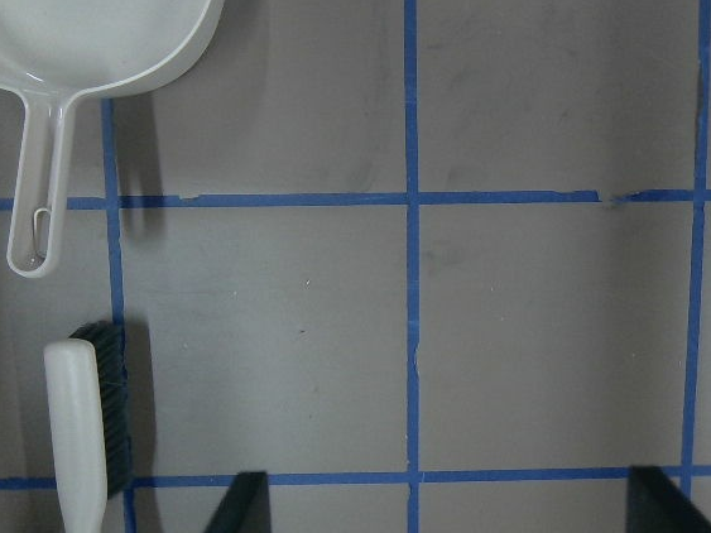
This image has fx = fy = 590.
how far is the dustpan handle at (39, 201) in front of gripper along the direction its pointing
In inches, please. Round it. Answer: 10 in
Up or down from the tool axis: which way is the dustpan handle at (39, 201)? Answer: up
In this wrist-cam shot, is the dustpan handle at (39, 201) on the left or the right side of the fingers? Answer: left
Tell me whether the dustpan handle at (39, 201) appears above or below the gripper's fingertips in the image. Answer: above
